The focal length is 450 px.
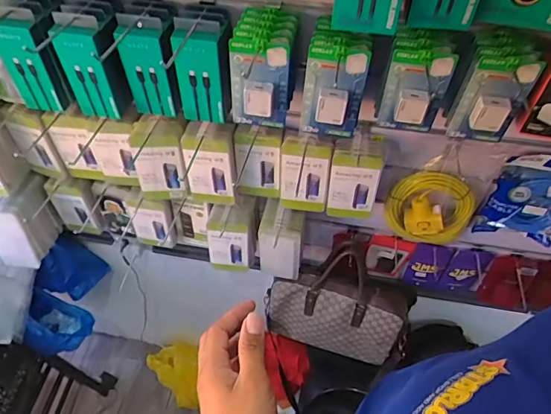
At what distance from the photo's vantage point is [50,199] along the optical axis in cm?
101.8

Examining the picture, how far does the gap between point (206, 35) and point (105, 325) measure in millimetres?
1572

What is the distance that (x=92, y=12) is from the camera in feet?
2.150

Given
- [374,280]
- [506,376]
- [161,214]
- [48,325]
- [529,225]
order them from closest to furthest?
1. [506,376]
2. [529,225]
3. [161,214]
4. [374,280]
5. [48,325]

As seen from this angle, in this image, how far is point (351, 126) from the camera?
0.682 metres

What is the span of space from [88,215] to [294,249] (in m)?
0.498

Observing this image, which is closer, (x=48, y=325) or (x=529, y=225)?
(x=529, y=225)

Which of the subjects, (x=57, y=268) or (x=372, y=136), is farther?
(x=57, y=268)

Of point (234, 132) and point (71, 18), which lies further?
point (234, 132)

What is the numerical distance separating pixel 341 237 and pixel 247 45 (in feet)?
1.865

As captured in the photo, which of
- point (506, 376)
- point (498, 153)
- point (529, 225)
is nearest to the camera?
point (506, 376)

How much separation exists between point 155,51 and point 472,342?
45.90 inches

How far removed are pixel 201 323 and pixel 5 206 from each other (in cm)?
89.9

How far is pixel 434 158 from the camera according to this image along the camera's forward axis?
2.647 feet

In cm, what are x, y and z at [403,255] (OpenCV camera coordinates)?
(30.1, 11.3, 104.5)

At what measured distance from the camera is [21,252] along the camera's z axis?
1.021 metres

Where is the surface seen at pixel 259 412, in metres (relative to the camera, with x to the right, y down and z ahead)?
(-0.013, 0.166, 0.360)

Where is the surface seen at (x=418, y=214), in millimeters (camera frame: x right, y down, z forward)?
(289, 14, 902)

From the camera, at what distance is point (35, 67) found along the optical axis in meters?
0.696

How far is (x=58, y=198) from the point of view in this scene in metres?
1.015

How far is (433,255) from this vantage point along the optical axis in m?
1.019

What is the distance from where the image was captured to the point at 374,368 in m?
1.281

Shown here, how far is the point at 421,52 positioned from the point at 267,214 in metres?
0.470
